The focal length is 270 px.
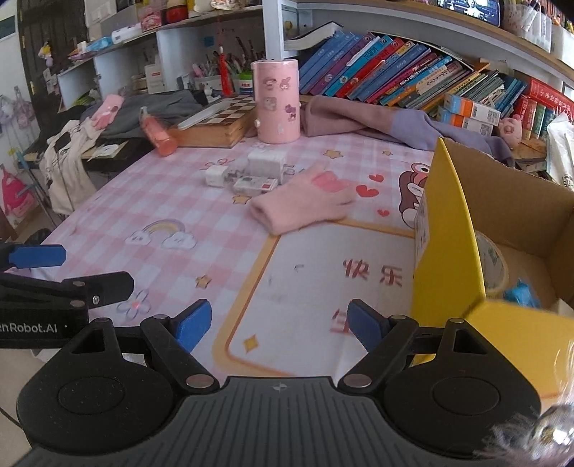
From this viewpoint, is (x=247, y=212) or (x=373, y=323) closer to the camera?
(x=373, y=323)

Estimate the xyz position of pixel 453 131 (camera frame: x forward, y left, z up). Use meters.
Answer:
(0.464, -0.389, 0.238)

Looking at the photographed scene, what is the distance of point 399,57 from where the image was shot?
486 millimetres

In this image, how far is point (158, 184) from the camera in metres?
0.407

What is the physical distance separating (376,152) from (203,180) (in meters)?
0.317

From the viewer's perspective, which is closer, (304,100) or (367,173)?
(367,173)

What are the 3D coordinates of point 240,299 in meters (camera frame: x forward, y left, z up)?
(0.242, 0.035, -0.055)

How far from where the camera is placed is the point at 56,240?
318 mm

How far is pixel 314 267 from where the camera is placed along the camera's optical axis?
26.6cm

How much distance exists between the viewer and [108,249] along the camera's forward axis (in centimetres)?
29.9

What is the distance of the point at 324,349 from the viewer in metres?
0.202

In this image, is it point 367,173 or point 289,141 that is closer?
point 367,173

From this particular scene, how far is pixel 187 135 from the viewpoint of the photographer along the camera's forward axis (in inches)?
19.18

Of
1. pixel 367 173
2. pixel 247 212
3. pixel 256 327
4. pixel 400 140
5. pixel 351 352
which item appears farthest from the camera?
pixel 400 140

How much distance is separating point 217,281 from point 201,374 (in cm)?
20.5

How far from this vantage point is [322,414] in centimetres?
4.6

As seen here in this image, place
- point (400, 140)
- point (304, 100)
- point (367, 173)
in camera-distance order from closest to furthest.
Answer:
1. point (367, 173)
2. point (400, 140)
3. point (304, 100)

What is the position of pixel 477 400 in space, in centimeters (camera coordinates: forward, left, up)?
(4.0, -4.6, -3.7)

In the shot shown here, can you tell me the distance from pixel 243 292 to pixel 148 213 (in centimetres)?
20.2

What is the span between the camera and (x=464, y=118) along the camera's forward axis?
0.466 metres

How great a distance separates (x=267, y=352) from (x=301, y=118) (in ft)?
1.567

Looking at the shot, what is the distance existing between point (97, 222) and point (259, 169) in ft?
0.856

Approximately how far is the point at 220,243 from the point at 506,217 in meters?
0.354
